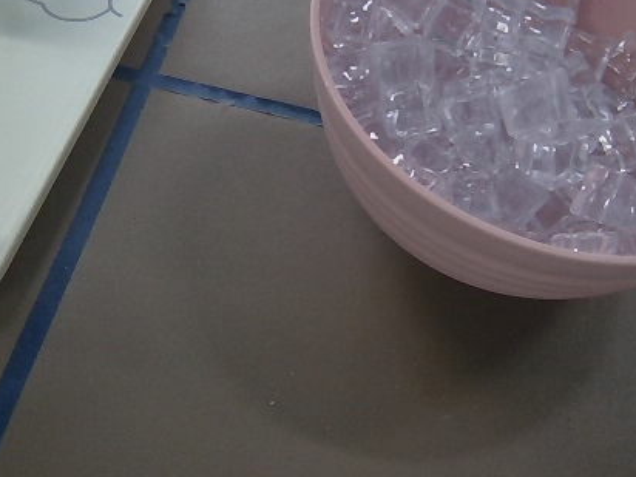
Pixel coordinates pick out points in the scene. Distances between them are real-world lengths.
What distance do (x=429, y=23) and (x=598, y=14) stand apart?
0.316 feet

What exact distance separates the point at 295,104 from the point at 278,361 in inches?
5.60

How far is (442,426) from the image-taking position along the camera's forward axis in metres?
0.296

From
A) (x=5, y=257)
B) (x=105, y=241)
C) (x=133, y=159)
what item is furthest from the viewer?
(x=133, y=159)

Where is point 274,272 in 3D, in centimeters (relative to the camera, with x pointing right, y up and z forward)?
(-2.0, -1.5, 32.2)

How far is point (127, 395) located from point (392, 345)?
11.2cm

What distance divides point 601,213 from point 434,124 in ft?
0.251

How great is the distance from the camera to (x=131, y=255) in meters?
0.317

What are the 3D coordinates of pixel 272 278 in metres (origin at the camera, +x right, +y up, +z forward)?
(-0.020, -0.018, 0.320)

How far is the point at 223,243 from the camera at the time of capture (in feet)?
1.070

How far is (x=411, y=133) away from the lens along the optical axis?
29.0 centimetres

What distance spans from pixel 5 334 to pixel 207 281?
0.084 meters

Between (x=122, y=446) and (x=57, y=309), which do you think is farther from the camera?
(x=57, y=309)

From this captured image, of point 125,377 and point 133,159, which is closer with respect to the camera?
point 125,377

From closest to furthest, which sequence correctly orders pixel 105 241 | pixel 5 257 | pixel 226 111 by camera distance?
pixel 5 257, pixel 105 241, pixel 226 111

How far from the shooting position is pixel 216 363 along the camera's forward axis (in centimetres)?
29.7

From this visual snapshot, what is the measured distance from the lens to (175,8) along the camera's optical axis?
1.306ft

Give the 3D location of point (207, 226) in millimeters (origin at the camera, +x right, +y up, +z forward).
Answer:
(-51, 6, 330)

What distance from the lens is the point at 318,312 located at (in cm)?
31.5

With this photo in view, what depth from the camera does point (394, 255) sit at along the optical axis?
334 mm

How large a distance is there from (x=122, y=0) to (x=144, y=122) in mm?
86

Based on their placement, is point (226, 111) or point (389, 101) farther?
point (226, 111)

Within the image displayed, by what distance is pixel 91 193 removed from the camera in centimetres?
33.0
